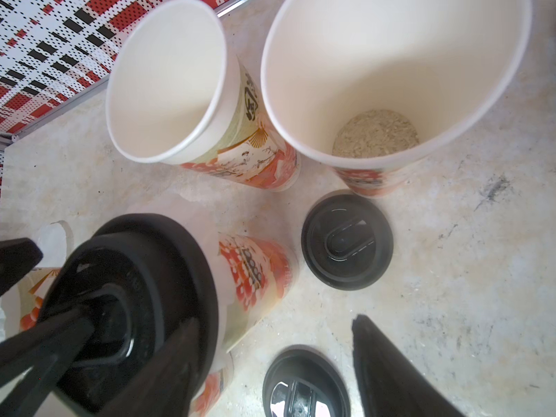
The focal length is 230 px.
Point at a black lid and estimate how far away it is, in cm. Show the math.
Pixel: (346, 233)
Edges: (314, 274), (379, 209)
Size in the image = √((379 - 314)² + (274 - 209)²) = 92 px
True size ≈ 8.7 cm
Distance = focal length · true size / size in the image = 230 · 8.7 / 92 = 21.7 cm
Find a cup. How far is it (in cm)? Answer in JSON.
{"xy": [349, 61], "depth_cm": 14.0}
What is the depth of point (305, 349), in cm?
24.7
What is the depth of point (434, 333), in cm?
20.6
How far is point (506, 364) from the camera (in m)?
0.187
